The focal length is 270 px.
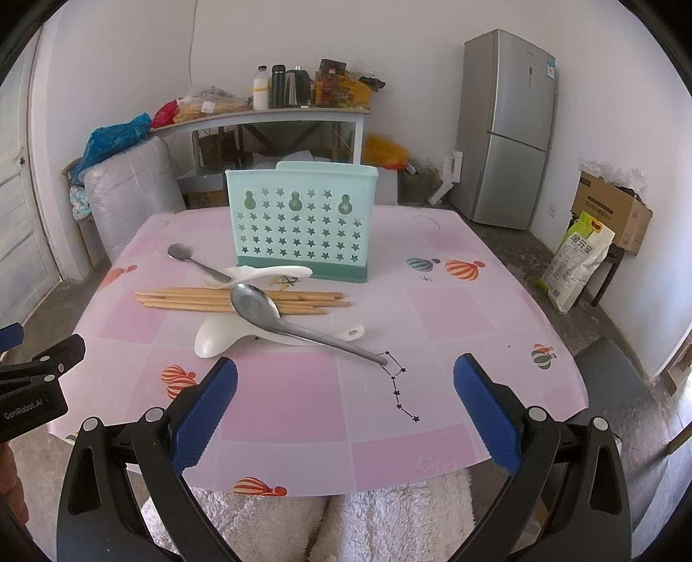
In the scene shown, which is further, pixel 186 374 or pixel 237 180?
pixel 237 180

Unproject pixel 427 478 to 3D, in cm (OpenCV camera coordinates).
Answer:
(6.2, 14.2, 15.0)

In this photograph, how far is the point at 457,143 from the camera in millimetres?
1944

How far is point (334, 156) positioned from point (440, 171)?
107.4 cm

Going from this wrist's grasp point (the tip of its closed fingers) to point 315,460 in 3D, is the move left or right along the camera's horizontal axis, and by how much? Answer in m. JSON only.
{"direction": "left", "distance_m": 0.021}

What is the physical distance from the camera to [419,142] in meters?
2.036

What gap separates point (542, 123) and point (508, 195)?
2.318ft

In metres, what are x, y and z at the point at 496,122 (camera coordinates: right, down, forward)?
(1.076, -1.142, 1.376)

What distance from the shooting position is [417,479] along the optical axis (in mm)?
150

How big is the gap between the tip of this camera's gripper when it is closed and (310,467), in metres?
0.101

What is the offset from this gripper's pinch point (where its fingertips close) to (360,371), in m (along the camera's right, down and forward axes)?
(0.015, 0.043, 0.106)

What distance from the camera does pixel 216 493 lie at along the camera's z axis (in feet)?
0.424

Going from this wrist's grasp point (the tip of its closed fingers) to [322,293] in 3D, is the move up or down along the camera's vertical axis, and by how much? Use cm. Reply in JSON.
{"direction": "up", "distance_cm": 2.7}

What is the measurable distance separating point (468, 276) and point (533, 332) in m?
0.139

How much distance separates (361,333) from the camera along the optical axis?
275mm

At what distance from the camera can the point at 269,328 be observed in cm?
26.5

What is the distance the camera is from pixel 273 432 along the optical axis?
179mm

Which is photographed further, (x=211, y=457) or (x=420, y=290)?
(x=420, y=290)

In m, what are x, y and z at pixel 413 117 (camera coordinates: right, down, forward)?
(0.605, -1.443, 1.899)

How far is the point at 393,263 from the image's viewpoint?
1.316 feet

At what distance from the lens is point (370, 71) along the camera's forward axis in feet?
5.395

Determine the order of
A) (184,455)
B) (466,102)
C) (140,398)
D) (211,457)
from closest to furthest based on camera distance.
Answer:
(184,455) → (211,457) → (140,398) → (466,102)

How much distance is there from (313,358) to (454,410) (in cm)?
13.9

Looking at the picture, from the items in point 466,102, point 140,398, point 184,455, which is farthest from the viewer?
point 466,102

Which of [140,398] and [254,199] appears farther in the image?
[254,199]

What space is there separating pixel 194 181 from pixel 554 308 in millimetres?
2046

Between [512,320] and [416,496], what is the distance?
0.256 metres
